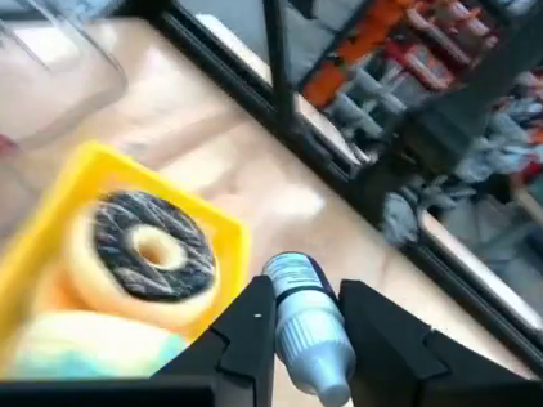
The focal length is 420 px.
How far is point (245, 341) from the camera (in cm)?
7.0
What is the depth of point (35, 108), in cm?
30.7
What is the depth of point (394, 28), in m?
1.99
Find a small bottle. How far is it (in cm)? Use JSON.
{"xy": [315, 350], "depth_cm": 8.3}
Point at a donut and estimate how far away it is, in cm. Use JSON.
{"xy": [140, 260], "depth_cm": 20.0}
